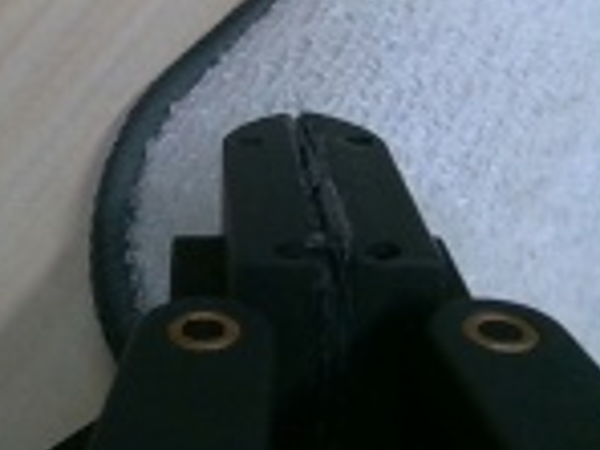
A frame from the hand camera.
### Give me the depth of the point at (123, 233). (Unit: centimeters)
11.5 centimeters

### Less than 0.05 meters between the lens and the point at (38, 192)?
no

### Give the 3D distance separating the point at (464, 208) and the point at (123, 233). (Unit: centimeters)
4.5 centimeters

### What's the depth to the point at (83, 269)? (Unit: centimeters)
12.3 centimeters

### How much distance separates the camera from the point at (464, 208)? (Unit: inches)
4.7 inches

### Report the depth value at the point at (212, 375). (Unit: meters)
0.067 meters

